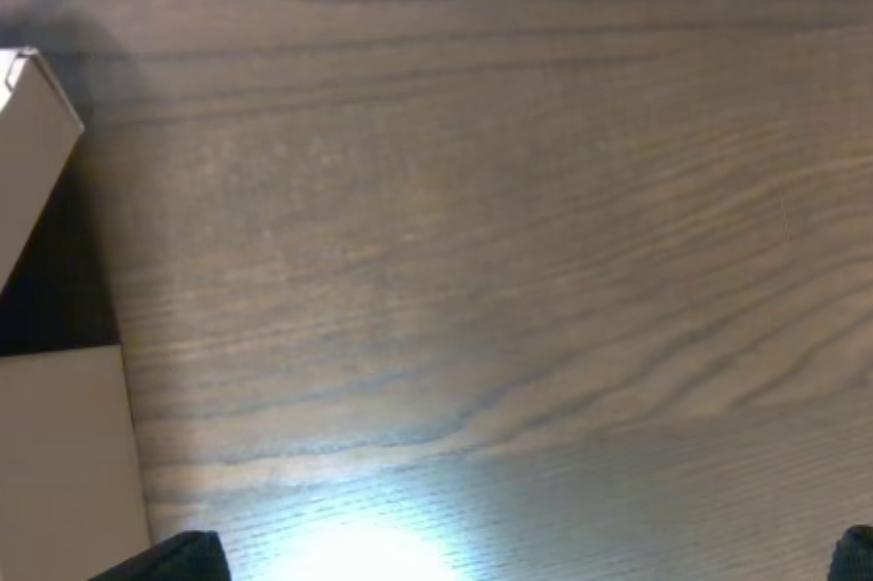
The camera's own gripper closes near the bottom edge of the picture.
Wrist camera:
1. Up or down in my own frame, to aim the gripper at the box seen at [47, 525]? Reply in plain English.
To aim directly at the box seen at [47, 525], the end effector must shift, in its own frame, down.
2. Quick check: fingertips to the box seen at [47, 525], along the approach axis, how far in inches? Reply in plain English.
The box lies ahead of the gripper tips, along the gripper axis, by 5.2 in.
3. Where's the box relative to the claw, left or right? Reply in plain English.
Aligning the TCP with the box requires a shift to the left.
